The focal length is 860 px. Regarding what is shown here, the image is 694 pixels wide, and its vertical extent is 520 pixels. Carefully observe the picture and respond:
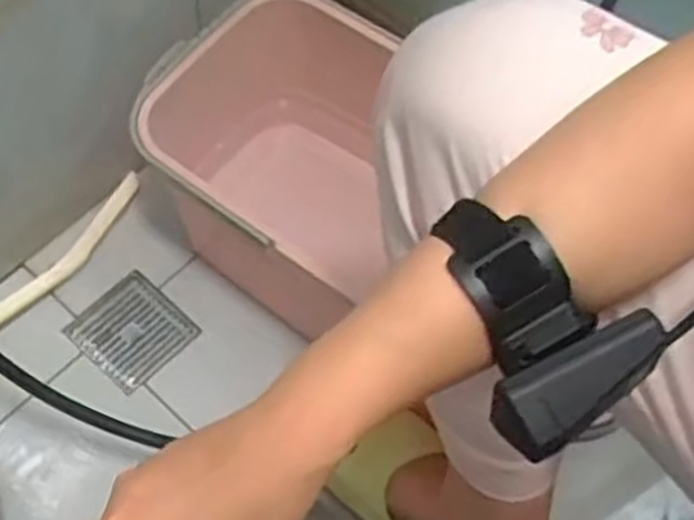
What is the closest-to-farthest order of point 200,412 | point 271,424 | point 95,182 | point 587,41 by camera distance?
point 271,424
point 587,41
point 200,412
point 95,182

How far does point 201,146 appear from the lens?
1.01 meters

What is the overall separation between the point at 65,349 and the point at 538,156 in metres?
0.61

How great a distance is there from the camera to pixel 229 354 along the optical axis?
86.3 centimetres

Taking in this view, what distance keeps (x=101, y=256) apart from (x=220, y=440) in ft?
1.98

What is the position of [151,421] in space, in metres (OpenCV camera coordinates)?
(-0.193, 0.159, 0.823)

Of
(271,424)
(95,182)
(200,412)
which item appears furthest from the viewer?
(95,182)

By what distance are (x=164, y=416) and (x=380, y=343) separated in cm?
54.0

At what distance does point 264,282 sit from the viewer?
87.2 centimetres

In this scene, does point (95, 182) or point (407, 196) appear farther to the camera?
point (95, 182)

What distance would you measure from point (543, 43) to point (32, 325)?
0.60 metres

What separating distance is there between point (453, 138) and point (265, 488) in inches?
7.42

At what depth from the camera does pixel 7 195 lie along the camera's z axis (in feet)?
2.67

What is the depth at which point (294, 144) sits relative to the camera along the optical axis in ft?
3.24

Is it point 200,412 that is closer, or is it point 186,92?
point 200,412

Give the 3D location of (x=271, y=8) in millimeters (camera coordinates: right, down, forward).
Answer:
(-76, -238, 851)

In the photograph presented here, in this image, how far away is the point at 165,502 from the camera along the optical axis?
1.103 ft

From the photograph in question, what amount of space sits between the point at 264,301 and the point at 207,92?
0.25 metres

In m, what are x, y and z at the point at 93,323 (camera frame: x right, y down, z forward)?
(-0.264, 0.065, 0.867)

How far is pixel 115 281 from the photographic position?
89.7 centimetres

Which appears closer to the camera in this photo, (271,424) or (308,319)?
(271,424)

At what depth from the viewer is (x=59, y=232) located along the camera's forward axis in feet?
2.96

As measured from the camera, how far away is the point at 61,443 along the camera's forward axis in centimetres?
78.2
